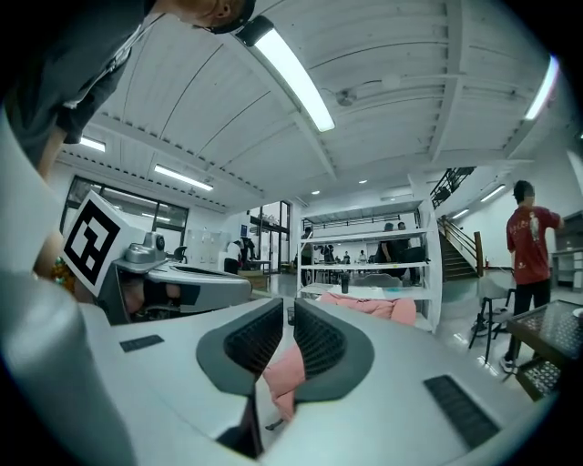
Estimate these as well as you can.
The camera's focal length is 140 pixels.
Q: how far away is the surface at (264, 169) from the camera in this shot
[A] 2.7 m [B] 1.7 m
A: A
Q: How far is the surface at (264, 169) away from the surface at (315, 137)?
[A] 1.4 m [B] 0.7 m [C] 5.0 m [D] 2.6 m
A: A
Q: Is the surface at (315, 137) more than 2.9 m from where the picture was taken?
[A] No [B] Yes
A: A
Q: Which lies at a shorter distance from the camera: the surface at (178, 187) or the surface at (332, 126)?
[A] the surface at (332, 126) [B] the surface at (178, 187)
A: A
